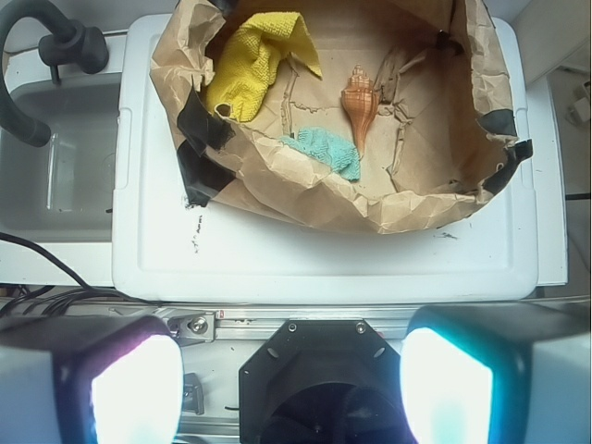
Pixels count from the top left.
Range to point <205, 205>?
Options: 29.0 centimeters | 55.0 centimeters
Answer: 29.0 centimeters
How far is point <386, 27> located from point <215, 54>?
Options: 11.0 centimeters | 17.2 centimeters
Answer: 17.2 centimeters
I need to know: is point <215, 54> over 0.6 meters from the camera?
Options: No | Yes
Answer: No
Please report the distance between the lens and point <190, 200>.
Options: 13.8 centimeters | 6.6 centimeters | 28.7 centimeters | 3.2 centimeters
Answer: 28.7 centimeters
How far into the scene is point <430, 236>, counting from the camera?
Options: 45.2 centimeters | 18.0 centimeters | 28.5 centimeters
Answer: 28.5 centimeters
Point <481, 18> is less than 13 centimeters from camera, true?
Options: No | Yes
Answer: No
